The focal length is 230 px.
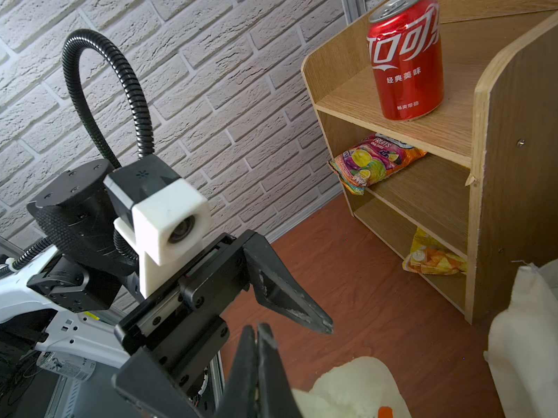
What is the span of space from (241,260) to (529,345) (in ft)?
0.97

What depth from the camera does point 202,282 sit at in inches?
6.20

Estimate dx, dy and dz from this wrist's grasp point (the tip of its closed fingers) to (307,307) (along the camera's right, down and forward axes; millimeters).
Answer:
(28, 11, 61)

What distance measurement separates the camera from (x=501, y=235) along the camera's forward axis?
0.30 meters

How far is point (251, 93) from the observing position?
0.59 m

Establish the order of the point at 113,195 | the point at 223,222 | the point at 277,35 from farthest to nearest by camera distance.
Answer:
the point at 223,222
the point at 277,35
the point at 113,195

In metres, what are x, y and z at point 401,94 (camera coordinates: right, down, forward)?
(0.136, -0.122, 0.279)

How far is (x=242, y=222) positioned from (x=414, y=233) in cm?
46.7

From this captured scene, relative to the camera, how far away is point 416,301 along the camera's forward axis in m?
0.48

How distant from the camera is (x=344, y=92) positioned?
44.5cm

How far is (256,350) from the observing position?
0.255 ft

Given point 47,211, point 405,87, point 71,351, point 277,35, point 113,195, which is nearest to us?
point 113,195

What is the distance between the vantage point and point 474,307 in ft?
1.27

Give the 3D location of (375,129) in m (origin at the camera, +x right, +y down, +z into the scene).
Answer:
(0.130, -0.103, 0.337)

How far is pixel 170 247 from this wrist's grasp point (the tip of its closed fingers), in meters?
0.05

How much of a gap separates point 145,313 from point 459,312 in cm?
50.2

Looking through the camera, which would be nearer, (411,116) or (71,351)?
(411,116)

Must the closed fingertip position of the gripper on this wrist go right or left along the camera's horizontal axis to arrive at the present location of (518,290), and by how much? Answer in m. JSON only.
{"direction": "right", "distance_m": 0.220}

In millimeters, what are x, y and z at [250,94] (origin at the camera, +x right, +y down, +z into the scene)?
(-77, -273, 586)

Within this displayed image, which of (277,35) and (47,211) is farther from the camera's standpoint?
(277,35)

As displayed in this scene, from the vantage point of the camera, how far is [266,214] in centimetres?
78.1

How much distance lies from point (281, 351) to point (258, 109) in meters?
0.55

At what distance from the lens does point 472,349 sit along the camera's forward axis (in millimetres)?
405

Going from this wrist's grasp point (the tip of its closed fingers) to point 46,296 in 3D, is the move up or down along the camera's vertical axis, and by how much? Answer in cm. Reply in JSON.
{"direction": "down", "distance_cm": 3.0}

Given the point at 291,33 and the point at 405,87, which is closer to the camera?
the point at 405,87

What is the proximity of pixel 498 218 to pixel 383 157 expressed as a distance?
0.687 feet

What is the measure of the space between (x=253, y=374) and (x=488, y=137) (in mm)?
247
